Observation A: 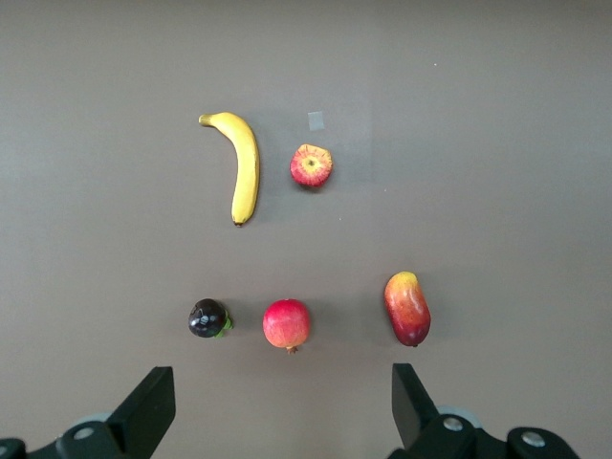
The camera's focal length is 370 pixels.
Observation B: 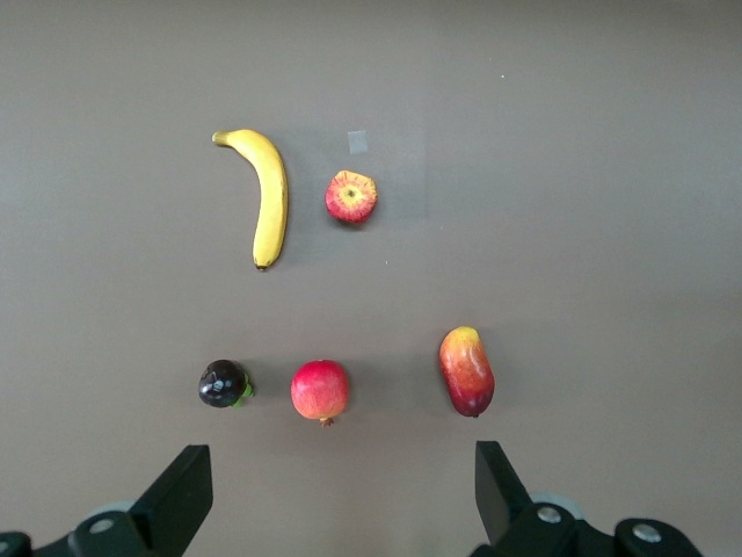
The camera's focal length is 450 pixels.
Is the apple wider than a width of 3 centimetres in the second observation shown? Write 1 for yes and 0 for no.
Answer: 1
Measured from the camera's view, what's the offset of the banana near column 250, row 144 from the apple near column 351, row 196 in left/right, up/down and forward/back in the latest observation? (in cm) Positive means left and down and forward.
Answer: 13, -7, 2
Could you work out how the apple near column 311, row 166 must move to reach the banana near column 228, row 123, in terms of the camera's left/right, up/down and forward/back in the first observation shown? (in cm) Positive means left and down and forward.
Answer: 13, -7, 3
